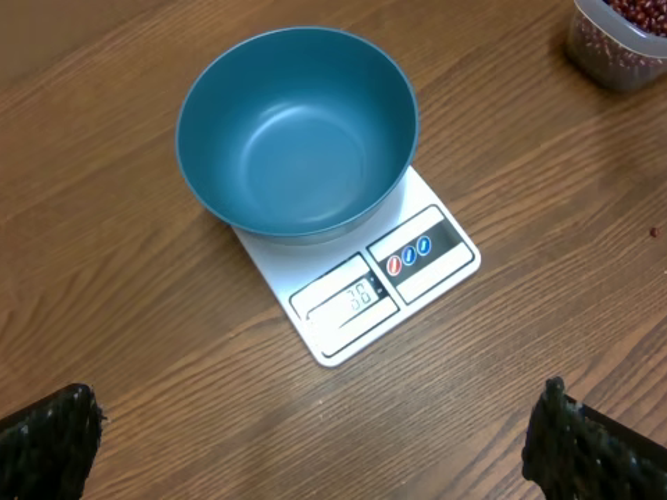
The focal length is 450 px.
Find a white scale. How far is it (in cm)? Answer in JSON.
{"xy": [353, 282], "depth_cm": 34.9}
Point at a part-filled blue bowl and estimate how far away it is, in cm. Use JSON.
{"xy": [298, 125], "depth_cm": 37.9}
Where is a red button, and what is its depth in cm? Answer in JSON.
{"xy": [393, 264], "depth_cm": 35.2}
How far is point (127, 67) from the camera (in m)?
0.475
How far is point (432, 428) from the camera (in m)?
0.327
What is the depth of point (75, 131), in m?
0.452
